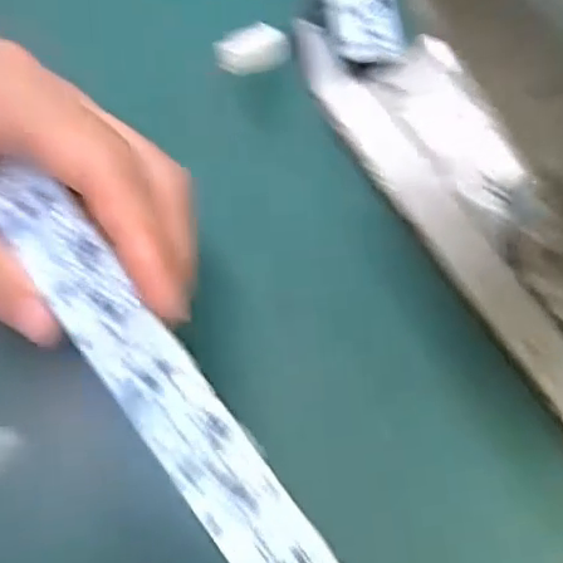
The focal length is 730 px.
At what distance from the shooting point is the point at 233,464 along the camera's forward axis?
0.645ft

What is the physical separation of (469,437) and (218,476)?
0.101 meters

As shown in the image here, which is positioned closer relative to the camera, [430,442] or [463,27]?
[463,27]

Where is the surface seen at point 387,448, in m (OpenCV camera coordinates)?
(0.039, 0.061, 0.262)

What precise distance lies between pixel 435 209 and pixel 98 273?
122 mm

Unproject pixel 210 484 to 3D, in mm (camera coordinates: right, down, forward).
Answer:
(-19, 55, 198)

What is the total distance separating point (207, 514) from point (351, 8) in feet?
0.628

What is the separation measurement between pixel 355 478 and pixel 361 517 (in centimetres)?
1.4

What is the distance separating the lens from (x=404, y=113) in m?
0.278

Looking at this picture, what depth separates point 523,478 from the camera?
0.242 m

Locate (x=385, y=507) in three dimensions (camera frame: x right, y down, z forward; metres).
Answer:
(0.037, 0.081, 0.255)

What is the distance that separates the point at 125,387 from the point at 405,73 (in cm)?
15.8

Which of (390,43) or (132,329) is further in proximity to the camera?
(390,43)

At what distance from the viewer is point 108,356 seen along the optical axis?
21.1 cm

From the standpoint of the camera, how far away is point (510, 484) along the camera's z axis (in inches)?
9.57

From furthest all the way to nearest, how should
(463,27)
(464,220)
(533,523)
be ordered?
(464,220) → (533,523) → (463,27)

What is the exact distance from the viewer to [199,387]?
0.203 meters

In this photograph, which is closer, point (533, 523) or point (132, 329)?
point (132, 329)

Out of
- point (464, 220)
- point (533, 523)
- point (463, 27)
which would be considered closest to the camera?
point (463, 27)

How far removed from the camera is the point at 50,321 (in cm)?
22.0

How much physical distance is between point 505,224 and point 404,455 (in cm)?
9.2

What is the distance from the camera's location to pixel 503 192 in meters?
0.263

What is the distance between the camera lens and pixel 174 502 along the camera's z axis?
0.248 m
